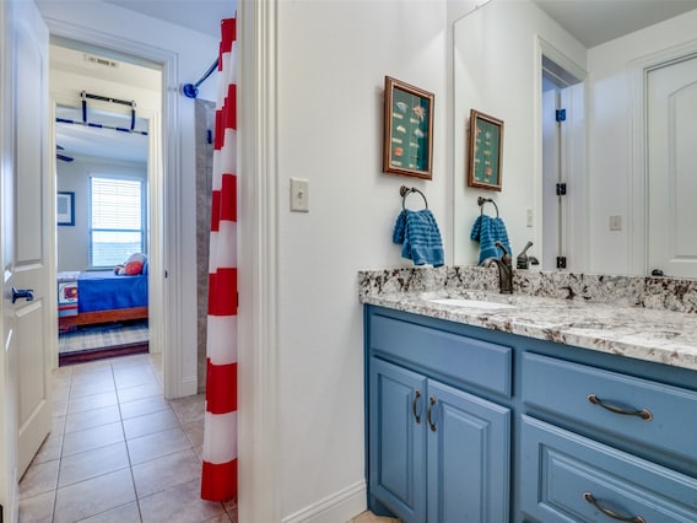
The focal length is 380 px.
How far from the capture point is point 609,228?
1.30 metres

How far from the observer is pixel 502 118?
5.59 feet

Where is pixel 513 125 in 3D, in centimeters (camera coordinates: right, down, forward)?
(73, -60, 166)

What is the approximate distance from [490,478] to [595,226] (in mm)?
922

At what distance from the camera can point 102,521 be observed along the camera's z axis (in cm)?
146

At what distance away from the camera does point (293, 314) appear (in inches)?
51.0

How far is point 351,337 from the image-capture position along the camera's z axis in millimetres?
1459

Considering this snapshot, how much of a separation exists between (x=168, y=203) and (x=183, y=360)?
111cm

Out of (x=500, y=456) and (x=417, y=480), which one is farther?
(x=417, y=480)

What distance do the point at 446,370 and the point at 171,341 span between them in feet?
6.99

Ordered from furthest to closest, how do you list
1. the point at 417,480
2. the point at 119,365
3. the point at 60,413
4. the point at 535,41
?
the point at 119,365 > the point at 60,413 > the point at 535,41 > the point at 417,480

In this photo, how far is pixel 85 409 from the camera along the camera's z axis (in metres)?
2.45

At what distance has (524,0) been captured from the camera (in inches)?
62.5

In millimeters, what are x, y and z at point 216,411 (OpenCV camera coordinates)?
(-508, 579, 1458)

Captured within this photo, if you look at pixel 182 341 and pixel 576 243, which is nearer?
pixel 576 243

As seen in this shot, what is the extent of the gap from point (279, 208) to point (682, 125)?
4.11 feet

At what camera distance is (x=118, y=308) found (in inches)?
183

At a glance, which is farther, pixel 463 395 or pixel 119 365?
pixel 119 365

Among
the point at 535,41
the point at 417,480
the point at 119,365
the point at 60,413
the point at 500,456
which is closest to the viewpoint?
the point at 500,456

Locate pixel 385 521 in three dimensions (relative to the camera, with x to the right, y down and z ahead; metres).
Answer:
(0.14, 0.99, 1.44)

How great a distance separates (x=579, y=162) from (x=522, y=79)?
19.2 inches

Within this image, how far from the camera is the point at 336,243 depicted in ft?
4.60

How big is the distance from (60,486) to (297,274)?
1.49m
